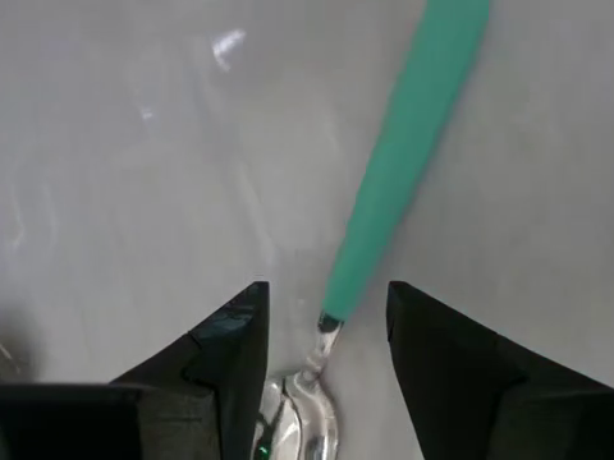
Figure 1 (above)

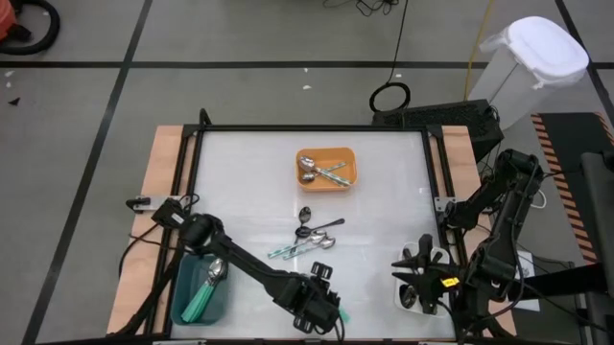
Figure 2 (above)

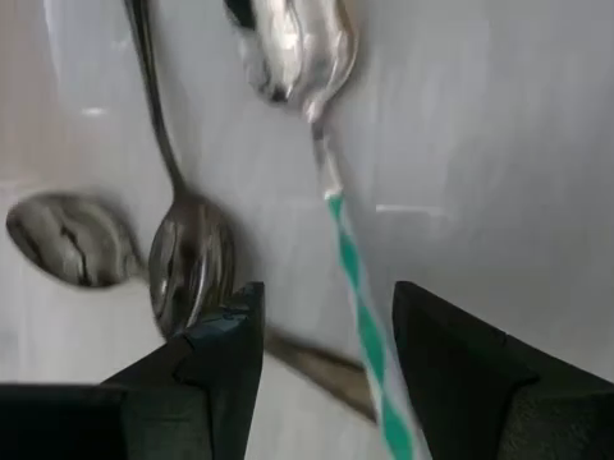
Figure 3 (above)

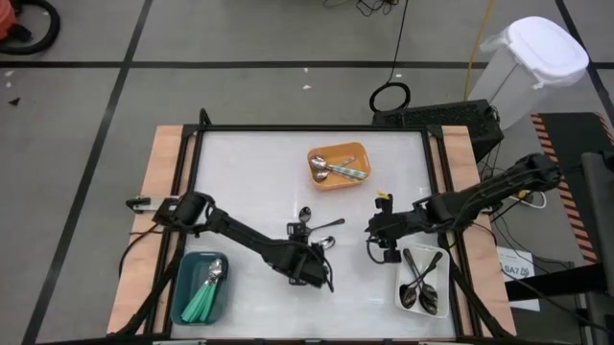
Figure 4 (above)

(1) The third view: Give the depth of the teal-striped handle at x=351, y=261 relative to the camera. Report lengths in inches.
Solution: Somewhere near 5.1in.
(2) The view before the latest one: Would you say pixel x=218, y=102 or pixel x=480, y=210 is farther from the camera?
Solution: That would be pixel x=218, y=102.
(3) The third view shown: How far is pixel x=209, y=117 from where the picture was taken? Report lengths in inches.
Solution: Estimated at 5.6in.
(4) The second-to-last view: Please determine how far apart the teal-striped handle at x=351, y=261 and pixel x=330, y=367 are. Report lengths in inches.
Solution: approx 1.4in
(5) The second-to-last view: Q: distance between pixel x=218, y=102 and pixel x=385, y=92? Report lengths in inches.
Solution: Estimated: 2.3in.
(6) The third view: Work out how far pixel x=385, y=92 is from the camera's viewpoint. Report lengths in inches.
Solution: About 4.7in from the camera.
